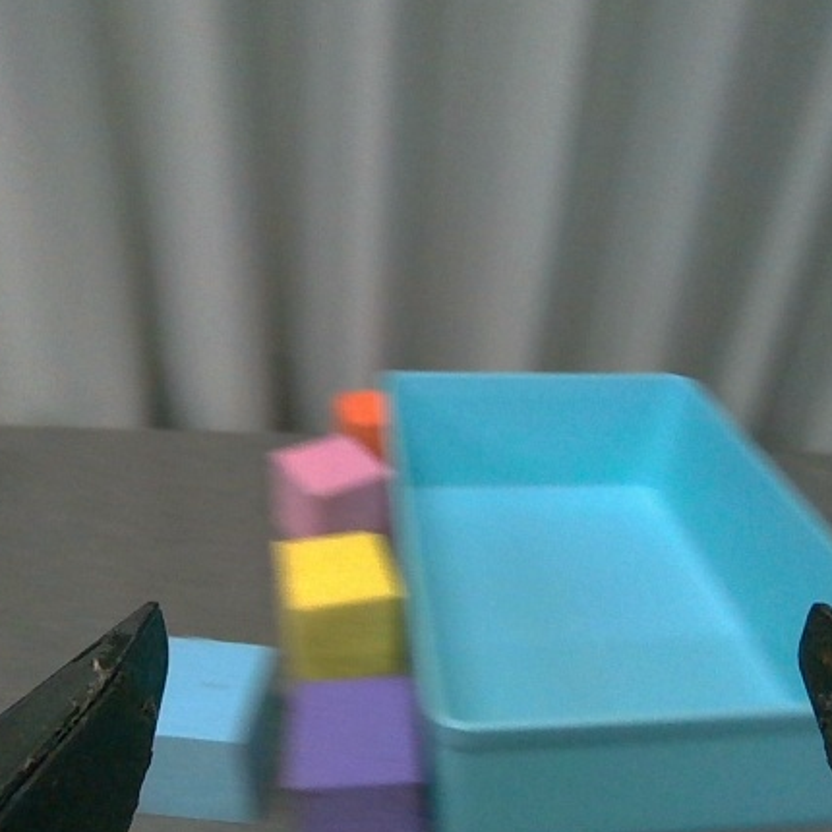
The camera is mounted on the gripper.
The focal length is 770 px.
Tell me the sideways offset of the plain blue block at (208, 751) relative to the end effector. Looks like 0.099 m left.
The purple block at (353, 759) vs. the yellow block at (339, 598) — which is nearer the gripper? My pick is the purple block.
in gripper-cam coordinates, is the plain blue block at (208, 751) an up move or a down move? Down, as the camera sees it.
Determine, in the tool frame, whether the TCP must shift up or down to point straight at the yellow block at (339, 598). Go down.
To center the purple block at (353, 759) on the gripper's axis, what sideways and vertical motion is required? Move 0.032 m left and 0.220 m down.
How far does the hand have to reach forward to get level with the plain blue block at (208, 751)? Approximately 0.159 m.
